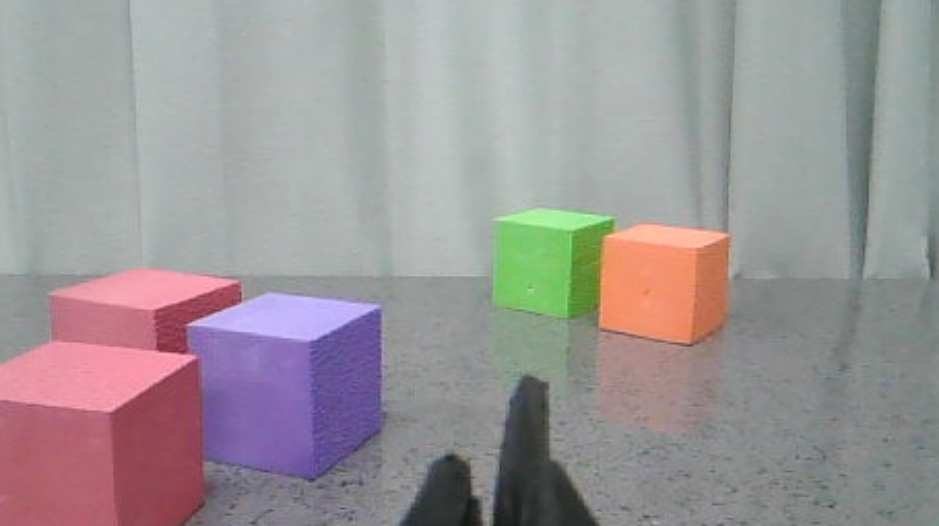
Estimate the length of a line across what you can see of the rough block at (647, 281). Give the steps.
Physical size ≈ 7.9 cm
Endpoints: (603, 278), (726, 289)
Apparent size = √((726 - 603)² + (289 - 278)²) = 123 px
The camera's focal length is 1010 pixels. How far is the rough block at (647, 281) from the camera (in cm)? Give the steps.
Depth = focal length × physical size / apparent size = 1010 × 7.9 / 123 = 64.9 cm
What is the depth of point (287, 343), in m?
0.406
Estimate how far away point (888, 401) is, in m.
0.524
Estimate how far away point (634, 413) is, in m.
0.498
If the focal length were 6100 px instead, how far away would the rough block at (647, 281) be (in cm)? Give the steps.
Depth = focal length × physical size / apparent size = 6100 × 7.9 / 123 = 391.8 cm
